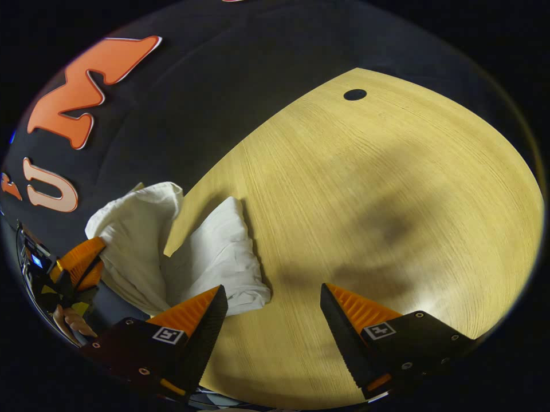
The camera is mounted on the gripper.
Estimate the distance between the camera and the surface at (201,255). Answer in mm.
321 millimetres
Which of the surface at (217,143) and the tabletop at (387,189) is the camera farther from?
the surface at (217,143)
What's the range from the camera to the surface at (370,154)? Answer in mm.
237 millimetres
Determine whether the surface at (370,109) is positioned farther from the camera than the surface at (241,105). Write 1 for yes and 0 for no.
0
